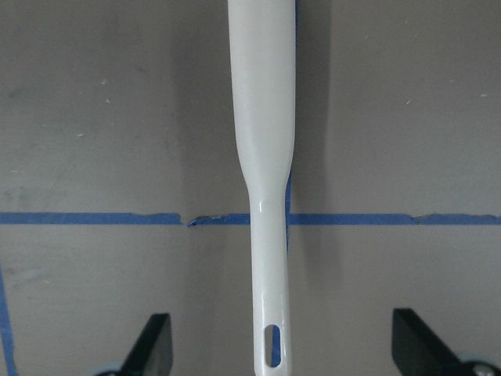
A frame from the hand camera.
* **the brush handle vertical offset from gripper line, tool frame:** 5.8 inches up
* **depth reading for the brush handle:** 8.2 inches
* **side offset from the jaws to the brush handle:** 0.3 inches left
